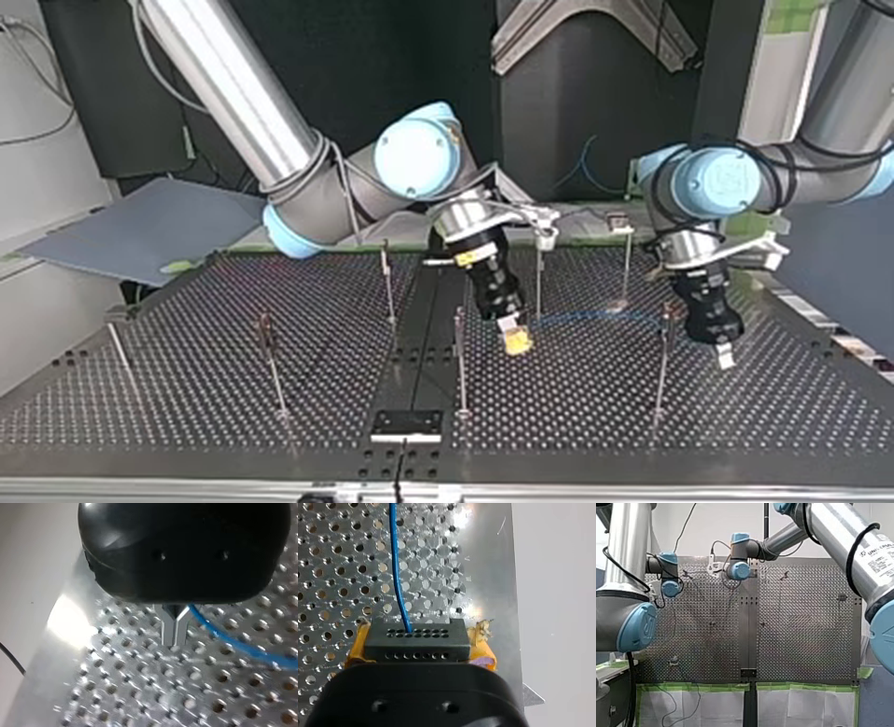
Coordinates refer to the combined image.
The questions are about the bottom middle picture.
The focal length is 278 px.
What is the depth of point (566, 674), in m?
0.330
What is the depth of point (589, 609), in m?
0.325
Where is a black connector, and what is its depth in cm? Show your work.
Position in the image: (414, 638)
Opposite edges: (366, 640), (469, 640)
Size in pixels = 469 - 366 = 103 px
Physical size ≈ 4.4 cm
Distance from the camera = focal length * physical size / size in pixels = 278 * 4.4 / 103 = 11.9 cm
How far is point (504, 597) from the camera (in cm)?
28.9
